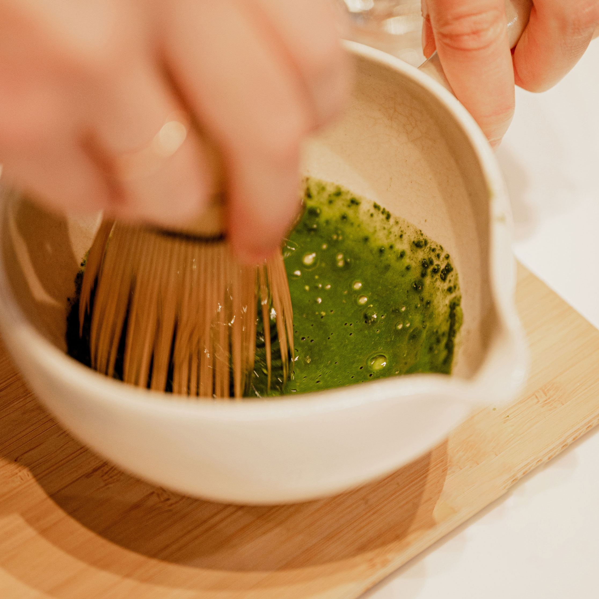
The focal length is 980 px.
(1) Find how much deeper the spot at pixel (449, 474) is than the spot at pixel (179, 427) in this image. Use a full sentence.
Solution: The distance from the camera to the spot at pixel (449, 474) exceeds that to the spot at pixel (179, 427) by 2.7 in.
(2) Which is at a greater distance from the camera, the spot at pixel (367, 78) or the spot at pixel (149, 138)? Use a full sentence.
Solution: When the spot at pixel (367, 78) and the spot at pixel (149, 138) are compared by camera distance, the farther is the spot at pixel (367, 78).
(3) Along the viewing direction, how far away is the bamboo whisk? Use a full sentence.
Solution: In camera coordinates, the bamboo whisk has a depth of 10.1 in.
(4) Taking depth into account, what's the distance between the spot at pixel (449, 474) and the bamboo whisk located at (181, 311)? Use a full sentence.
Solution: distance from the spot at pixel (449, 474) to the bamboo whisk located at (181, 311) is roughly 3.4 in
